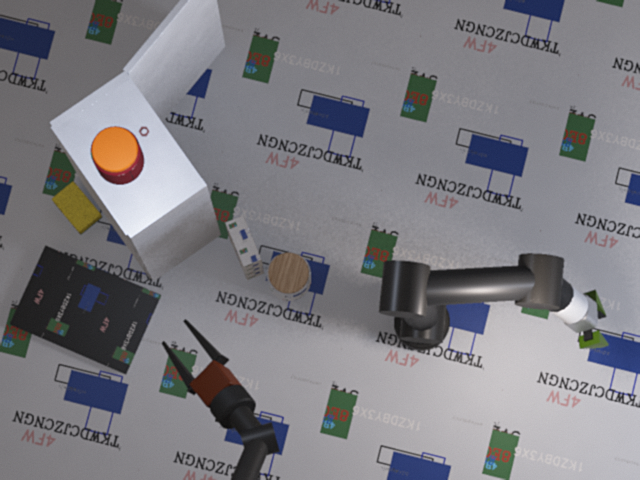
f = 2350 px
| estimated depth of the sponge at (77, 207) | 15 feet |
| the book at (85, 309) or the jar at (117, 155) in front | The jar |
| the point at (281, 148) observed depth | 15 feet |
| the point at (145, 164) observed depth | 14 feet |
